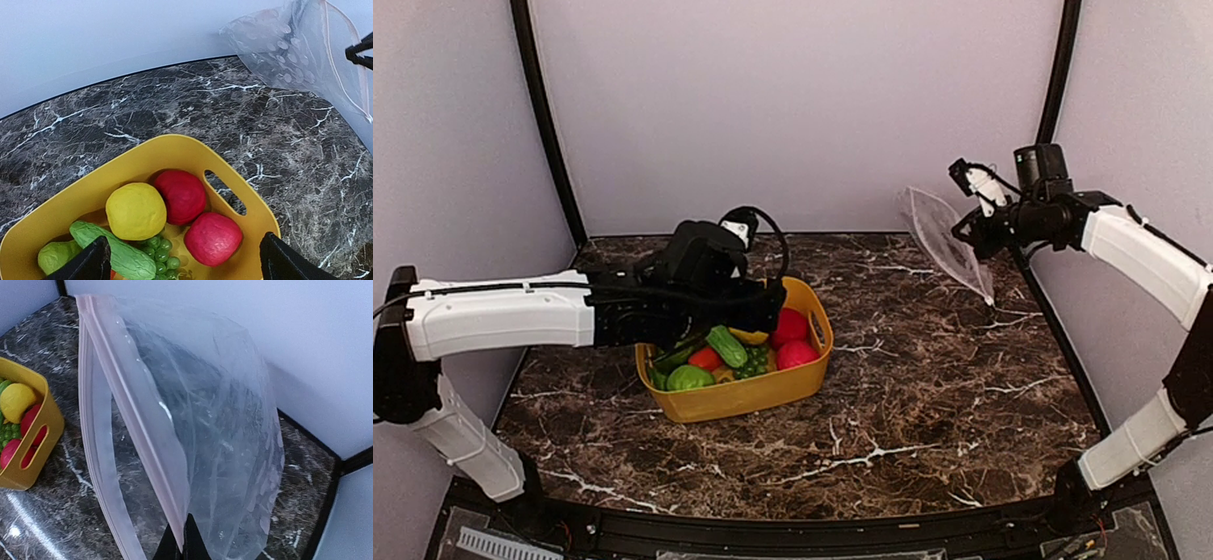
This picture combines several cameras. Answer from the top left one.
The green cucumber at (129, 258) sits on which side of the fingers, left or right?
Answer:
left
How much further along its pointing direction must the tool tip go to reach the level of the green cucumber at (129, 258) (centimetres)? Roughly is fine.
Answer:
approximately 6 cm
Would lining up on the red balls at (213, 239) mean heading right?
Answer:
yes
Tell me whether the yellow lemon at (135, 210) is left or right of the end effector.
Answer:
left
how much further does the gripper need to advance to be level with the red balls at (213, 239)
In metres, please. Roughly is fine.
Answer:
approximately 0.09 m
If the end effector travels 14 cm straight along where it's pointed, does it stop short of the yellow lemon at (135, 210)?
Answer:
no
